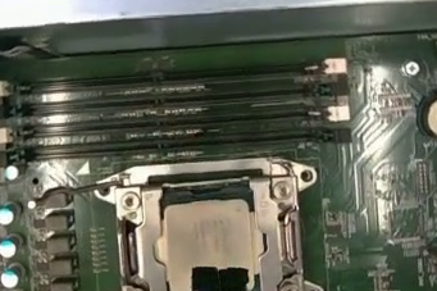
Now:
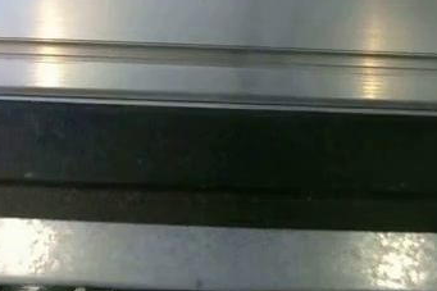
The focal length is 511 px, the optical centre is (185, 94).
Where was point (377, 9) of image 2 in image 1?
out of view
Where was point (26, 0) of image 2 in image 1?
out of view
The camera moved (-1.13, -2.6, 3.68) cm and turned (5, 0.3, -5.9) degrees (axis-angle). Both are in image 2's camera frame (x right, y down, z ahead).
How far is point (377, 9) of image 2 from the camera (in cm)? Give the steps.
Same point in image 1: out of view, so can't triangulate
Depth ≈ 23.5 cm
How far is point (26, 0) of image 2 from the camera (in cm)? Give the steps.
Same point in image 1: out of view, so can't triangulate
Depth ≈ 23.3 cm
